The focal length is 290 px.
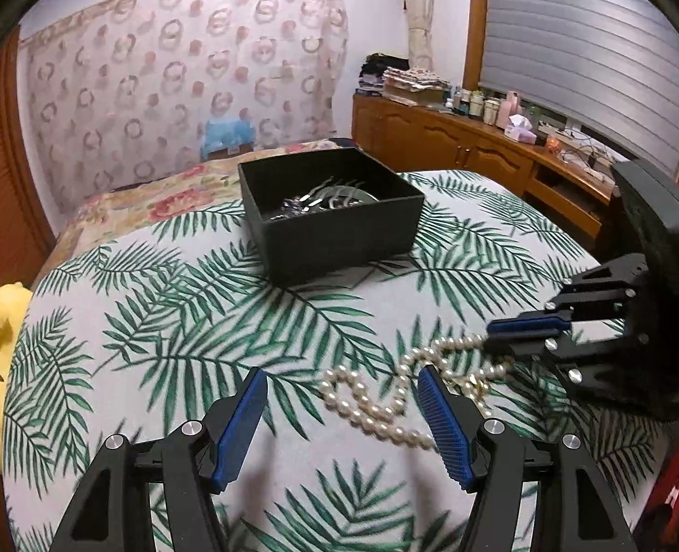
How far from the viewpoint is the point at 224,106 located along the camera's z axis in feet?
5.213

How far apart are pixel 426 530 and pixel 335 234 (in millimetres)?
189

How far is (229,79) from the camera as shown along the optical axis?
1.482 m

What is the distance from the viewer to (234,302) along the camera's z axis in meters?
0.196

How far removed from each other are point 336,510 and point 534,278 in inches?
10.26

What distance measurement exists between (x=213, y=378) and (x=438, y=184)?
0.362 m

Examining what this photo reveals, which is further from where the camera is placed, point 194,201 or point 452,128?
point 452,128

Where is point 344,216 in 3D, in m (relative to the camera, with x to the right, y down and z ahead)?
(0.003, -0.040, 0.190)

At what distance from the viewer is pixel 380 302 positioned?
0.666ft

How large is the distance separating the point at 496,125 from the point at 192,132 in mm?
1897

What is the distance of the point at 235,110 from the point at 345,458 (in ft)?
6.872

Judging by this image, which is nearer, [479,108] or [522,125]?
[522,125]

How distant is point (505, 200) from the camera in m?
0.362

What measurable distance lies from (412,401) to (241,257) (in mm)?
176

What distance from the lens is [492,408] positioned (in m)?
0.141

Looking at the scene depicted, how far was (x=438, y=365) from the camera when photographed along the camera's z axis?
6.45 inches

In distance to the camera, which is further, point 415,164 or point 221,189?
point 415,164

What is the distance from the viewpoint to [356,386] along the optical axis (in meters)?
0.148

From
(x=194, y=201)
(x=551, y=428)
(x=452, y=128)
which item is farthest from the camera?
(x=452, y=128)

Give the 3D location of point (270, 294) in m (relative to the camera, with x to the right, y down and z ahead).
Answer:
(-0.050, 0.013, 0.204)

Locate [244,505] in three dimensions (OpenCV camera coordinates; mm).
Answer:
(-47, 109, 98)

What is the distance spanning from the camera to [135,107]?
1243 millimetres

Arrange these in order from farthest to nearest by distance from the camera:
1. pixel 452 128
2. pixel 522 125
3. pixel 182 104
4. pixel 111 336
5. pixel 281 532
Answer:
pixel 182 104, pixel 452 128, pixel 522 125, pixel 111 336, pixel 281 532
